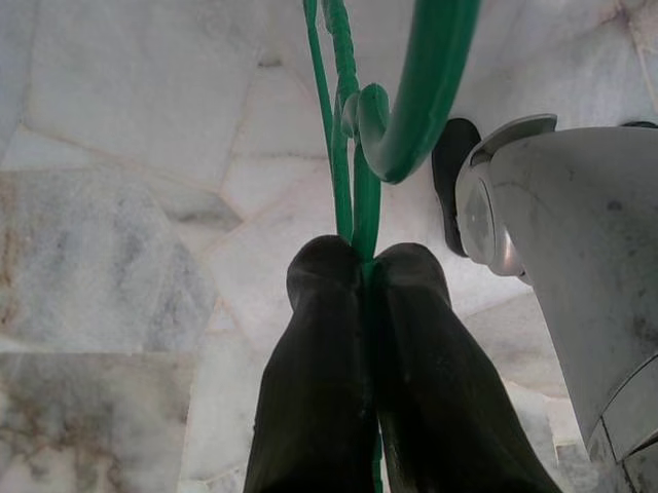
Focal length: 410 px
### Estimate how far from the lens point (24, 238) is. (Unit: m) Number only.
0.682

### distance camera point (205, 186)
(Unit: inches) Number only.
24.7

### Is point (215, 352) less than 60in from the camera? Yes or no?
yes

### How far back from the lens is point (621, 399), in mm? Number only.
121

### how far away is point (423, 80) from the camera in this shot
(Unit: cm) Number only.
6.8

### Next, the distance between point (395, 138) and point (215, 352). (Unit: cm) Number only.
69.4

